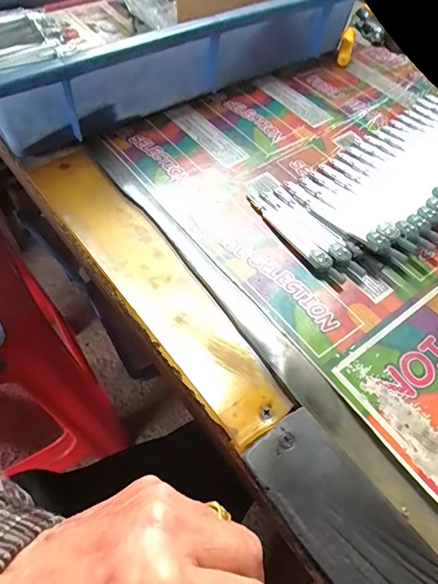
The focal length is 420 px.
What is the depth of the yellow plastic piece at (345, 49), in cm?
50.6
